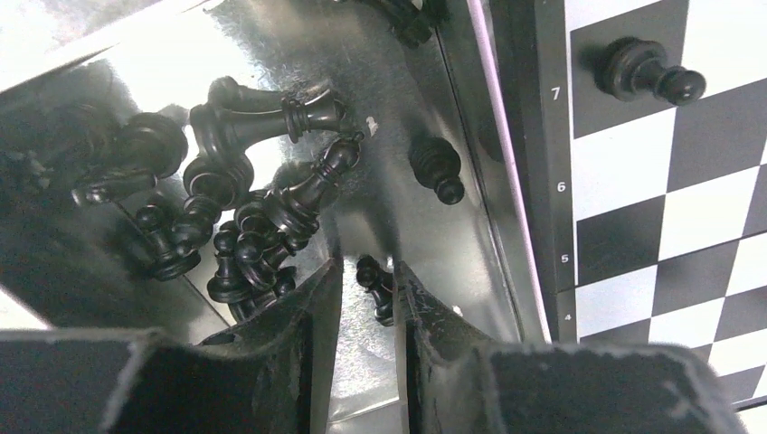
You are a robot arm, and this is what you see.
How far left/right must the TCP travel to sit in line with the board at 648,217? Give it in metres.
Answer:
right by 0.101 m
Fingertips to the black pawn at 435,158: how far? Give it in metres.
Answer:
about 0.050 m
How far is the board from where the picture was taken? Give it in metres.
Answer:
about 0.138 m
